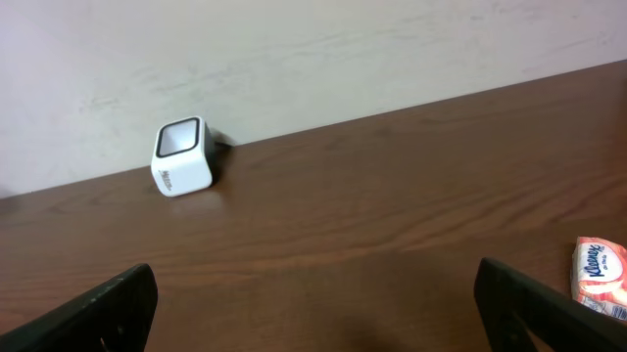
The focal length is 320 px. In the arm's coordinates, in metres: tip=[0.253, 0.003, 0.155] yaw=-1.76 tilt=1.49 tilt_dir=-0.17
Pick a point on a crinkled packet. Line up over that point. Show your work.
Crinkled packet: pixel (600, 257)
Going straight down, the gripper lands: below the image
Offset right in the image ≈ 0.180 m
Offset up in the image ≈ 0.104 m
Image right, in the arm's axes = (cos(yaw), sin(yaw)) = (cos(-1.76), sin(-1.76)) = (-0.188, -0.982)
Image up, in the arm's axes = (-sin(yaw), cos(yaw)) = (0.982, -0.188)
Move = offset right × image right + offset up × image up = 0.180 × (-0.188, -0.982) + 0.104 × (0.982, -0.188) = (0.068, -0.196) m
Goal = tip + move = (0.253, 0.003) + (0.068, -0.196) = (0.321, -0.193) m
Length of the move = √(0.068² + (-0.196)²) = 0.207 m
Lined up before the move (within 0.02 m)? 0.207 ≥ 0.02, so no
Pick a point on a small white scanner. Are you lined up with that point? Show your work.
Small white scanner: pixel (181, 162)
Going straight down, the gripper lands: below the image
Offset right in the image ≈ -0.225 m
Offset up in the image ≈ 0.356 m
Image right, in the arm's axes = (cos(yaw), sin(yaw)) = (cos(-1.76), sin(-1.76)) = (-0.188, -0.982)
Image up, in the arm's axes = (-sin(yaw), cos(yaw)) = (0.982, -0.188)
Move = offset right × image right + offset up × image up = -0.225 × (-0.188, -0.982) + 0.356 × (0.982, -0.188) = (0.392, 0.154) m
Goal = tip + move = (0.253, 0.003) + (0.392, 0.154) = (0.645, 0.157) m
Length of the move = √(0.392² + 0.154²) = 0.421 m
Lined up (within 0.02 m)? 0.421 ≥ 0.02, so no
